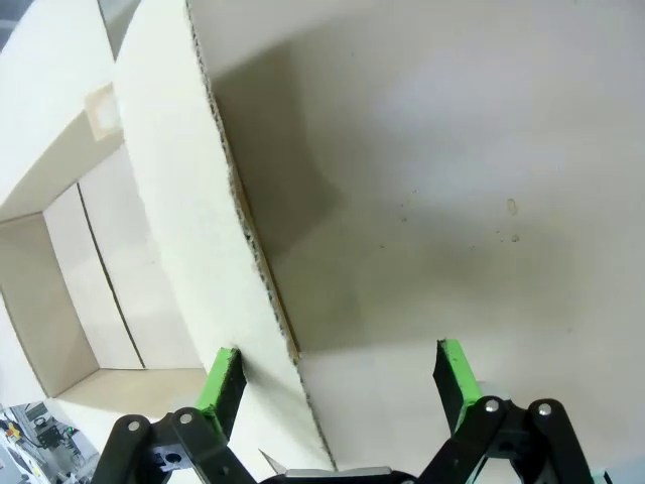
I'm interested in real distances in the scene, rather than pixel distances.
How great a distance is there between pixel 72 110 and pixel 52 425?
223.2 cm

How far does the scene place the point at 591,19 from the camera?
165 millimetres

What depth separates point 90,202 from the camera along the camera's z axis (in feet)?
1.189

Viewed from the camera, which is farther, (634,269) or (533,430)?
(634,269)

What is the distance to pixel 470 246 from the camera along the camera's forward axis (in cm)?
24.2

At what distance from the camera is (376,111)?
0.240m

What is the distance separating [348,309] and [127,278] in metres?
0.254

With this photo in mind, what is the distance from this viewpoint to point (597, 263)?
0.211m

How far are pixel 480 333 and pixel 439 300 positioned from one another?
0.042m

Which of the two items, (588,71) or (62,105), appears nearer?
(588,71)

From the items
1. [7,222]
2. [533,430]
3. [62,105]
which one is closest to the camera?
[533,430]

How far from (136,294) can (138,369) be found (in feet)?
0.364

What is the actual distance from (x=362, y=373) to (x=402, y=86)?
23.0 cm

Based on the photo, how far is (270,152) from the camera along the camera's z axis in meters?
0.274

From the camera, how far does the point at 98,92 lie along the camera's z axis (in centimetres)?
18.0

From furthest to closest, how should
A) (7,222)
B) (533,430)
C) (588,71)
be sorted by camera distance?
1. (7,222)
2. (588,71)
3. (533,430)

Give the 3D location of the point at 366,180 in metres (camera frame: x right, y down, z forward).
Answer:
(0.031, -0.049, 0.256)

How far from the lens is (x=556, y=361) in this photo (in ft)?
0.781

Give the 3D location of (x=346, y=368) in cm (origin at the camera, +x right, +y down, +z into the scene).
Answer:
(2.0, 10.3, 30.3)

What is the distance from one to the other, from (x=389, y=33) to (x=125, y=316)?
0.403 m

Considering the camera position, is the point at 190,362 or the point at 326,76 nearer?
the point at 326,76

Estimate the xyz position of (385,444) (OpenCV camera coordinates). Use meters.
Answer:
(0.060, 0.187, 0.313)

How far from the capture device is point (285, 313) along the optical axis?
30.8 centimetres
